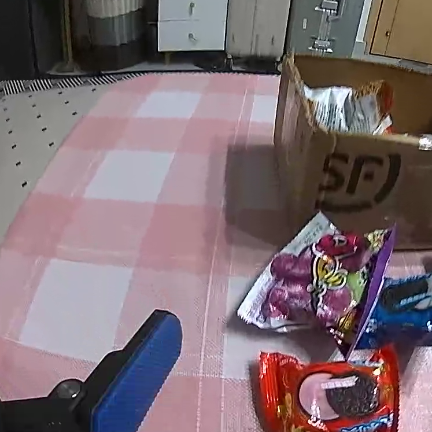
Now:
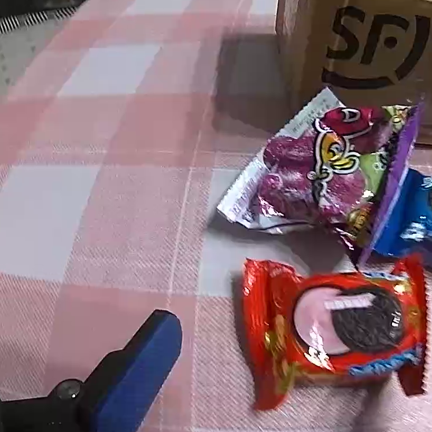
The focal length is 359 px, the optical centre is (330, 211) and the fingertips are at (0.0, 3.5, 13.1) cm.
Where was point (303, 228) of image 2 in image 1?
[305, 328]
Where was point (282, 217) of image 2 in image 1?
[288, 320]
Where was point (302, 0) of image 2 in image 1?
[297, 137]
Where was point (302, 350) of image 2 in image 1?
[305, 418]
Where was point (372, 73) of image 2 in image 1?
[356, 200]
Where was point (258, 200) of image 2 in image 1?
[269, 306]
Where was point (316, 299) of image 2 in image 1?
[315, 381]
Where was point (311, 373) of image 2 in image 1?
out of view
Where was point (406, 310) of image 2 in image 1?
[382, 387]
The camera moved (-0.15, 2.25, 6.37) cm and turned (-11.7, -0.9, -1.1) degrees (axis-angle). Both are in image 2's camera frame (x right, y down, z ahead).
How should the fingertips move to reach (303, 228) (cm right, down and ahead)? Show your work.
Match in image 1: (305, 328)
Lens distortion: too large to triangulate
Estimated depth ≈ 20.7 cm
Right of the camera = (x - centre x) × depth / focal length = (303 - 330) × 20.7 / 359 = -1.6 cm
Down from the camera = (y - centre y) × depth / focal length = (228 - 211) × 20.7 / 359 = 1.0 cm
Offset = (right, down, depth) - fingertips = (-1.6, 1.0, 20.7) - (0.0, 3.5, 13.1) = (-1.6, -2.5, 7.6) cm
Would closing now pinch that exact spot? no
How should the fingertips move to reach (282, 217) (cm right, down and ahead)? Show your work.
Match in image 1: (288, 320)
Lens distortion: too large to triangulate
Estimated depth ≈ 20.4 cm
Right of the camera = (x - centre x) × depth / focal length = (282 - 330) × 20.4 / 359 = -2.7 cm
Down from the camera = (y - centre y) × depth / focal length = (217 - 211) × 20.4 / 359 = 0.3 cm
Offset = (right, down, depth) - fingertips = (-2.7, 0.3, 20.4) - (0.0, 3.5, 13.1) = (-2.7, -3.2, 7.3) cm
Would closing now pinch that exact spot? no
